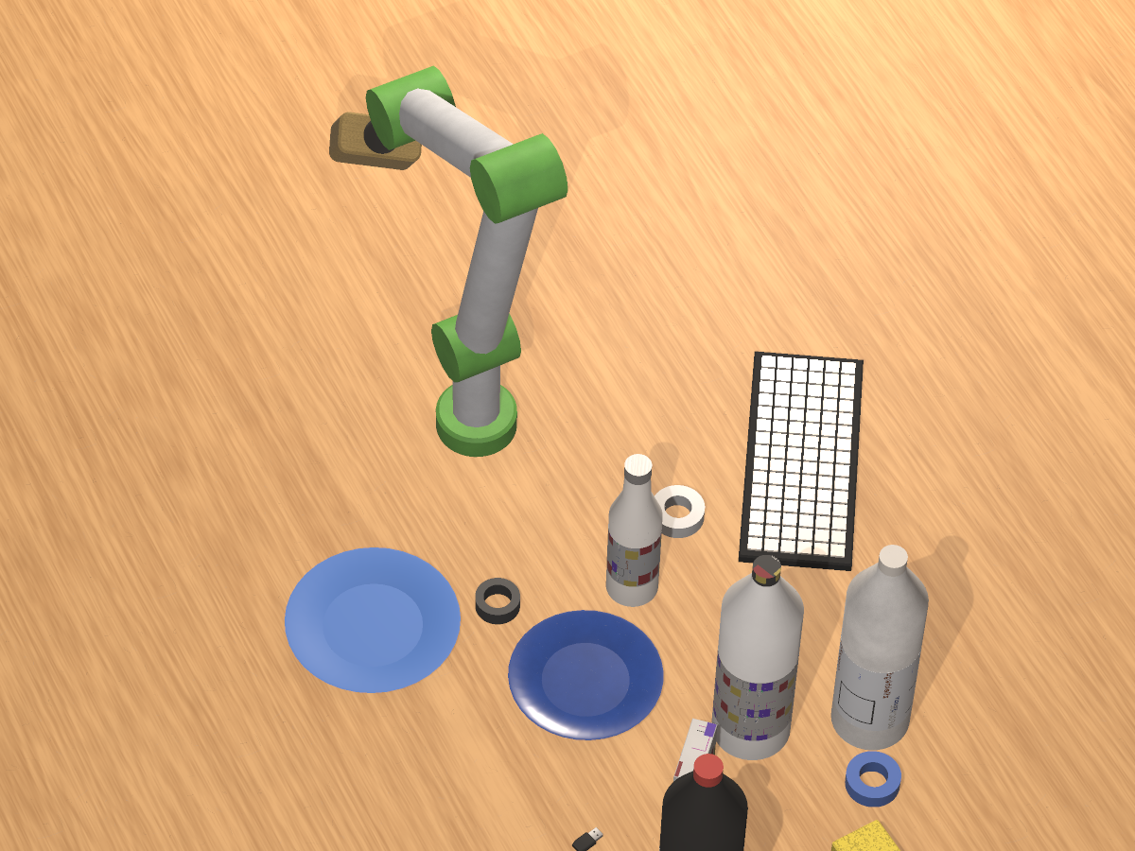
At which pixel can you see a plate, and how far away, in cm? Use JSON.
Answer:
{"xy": [585, 675], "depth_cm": 434.9}

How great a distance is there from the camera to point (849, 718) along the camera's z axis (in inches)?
167.97

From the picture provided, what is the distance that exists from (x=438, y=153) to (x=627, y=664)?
2.025 ft

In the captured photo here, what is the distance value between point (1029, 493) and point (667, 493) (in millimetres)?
424

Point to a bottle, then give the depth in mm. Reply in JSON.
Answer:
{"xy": [634, 537], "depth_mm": 4303}

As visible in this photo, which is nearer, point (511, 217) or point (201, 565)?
point (511, 217)

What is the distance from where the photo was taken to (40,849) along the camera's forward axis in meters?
4.207

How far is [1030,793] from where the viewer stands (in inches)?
168.09

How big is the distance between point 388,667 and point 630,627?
27.7 cm

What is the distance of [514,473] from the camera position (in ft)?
14.836

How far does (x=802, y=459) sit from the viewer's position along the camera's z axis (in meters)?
4.524

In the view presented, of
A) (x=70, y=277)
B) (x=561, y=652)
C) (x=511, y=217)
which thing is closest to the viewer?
(x=511, y=217)

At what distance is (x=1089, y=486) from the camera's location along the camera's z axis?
4.524 m

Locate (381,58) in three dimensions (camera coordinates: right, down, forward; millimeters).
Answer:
(-235, -465, 4912)

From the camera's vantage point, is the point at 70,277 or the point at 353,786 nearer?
the point at 353,786

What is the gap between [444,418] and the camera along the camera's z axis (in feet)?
14.845

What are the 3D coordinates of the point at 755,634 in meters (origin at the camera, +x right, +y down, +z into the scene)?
(0.198, 0.221, 4.101)

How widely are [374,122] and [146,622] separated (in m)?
0.621

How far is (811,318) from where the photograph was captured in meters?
4.669
